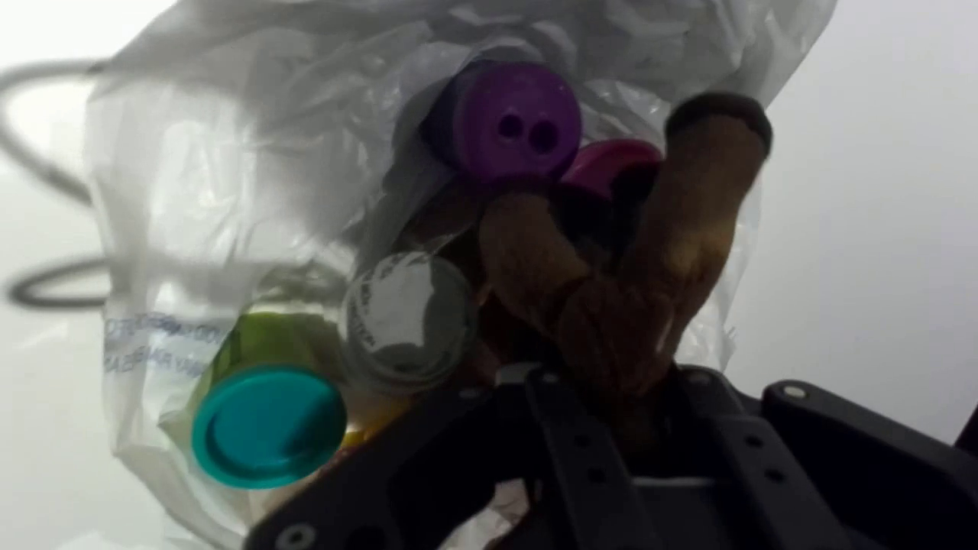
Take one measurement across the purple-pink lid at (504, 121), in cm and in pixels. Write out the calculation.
Actual size ≈ 4.4 cm
Endpoints: (453, 125), (580, 117)
Size in pixels = √((580 − 453)² + (125 − 117)²) = 127 px
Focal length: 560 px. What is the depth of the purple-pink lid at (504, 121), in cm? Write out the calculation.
Distance = focal length × actual size ÷ size in pixels = 560 × 4.4 ÷ 127 = 19.4 cm
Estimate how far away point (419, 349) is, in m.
0.170
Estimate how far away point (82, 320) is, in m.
0.213
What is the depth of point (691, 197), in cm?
12.9
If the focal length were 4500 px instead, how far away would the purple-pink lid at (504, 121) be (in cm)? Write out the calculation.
Distance = focal length × actual size ÷ size in pixels = 4500 × 4.4 ÷ 127 = 155.9 cm
